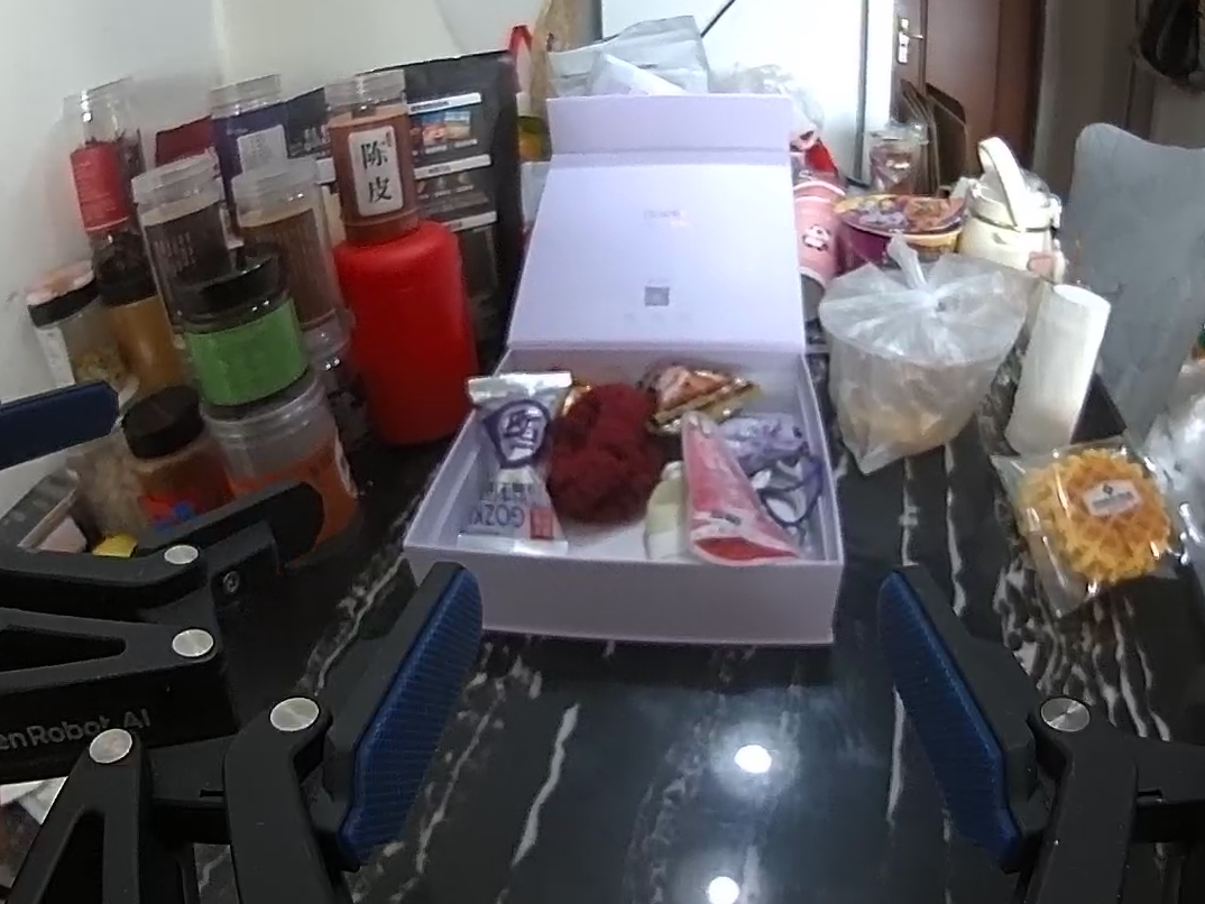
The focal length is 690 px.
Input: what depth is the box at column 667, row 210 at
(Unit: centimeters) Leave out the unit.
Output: 57.3
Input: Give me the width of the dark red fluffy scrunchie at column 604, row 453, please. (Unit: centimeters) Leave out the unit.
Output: 7.1
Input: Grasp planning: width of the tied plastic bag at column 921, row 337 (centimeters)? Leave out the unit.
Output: 13.3
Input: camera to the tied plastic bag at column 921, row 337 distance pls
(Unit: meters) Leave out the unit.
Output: 0.438
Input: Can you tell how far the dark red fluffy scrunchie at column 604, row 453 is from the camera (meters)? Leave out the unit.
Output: 0.411
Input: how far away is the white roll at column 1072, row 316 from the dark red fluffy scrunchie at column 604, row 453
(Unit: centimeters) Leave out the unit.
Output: 32.1
